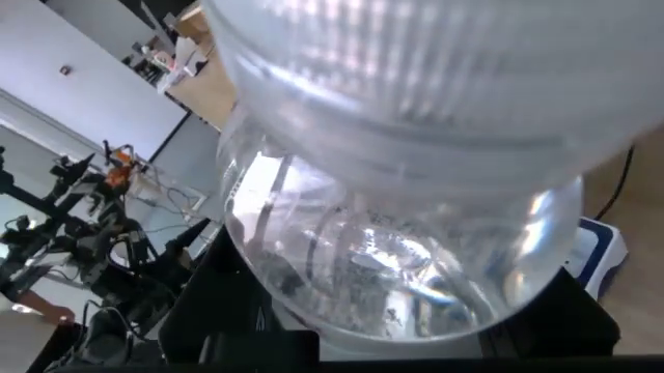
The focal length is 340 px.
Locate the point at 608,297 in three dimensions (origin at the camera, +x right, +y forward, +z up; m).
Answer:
(0.351, 0.430, -0.144)

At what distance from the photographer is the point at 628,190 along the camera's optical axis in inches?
19.10

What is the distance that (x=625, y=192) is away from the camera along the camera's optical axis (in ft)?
1.59

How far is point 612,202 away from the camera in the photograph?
0.49 meters

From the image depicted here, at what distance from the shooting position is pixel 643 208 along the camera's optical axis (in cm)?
46.1

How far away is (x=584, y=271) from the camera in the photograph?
1.339 ft

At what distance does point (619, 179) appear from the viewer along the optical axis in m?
0.50

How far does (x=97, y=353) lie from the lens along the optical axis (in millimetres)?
540

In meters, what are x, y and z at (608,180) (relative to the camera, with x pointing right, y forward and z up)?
(0.415, 0.509, 0.007)

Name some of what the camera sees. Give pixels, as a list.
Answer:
- water bottle (415, 206)

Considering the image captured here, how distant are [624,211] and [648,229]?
0.04 metres

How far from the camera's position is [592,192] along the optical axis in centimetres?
51.5
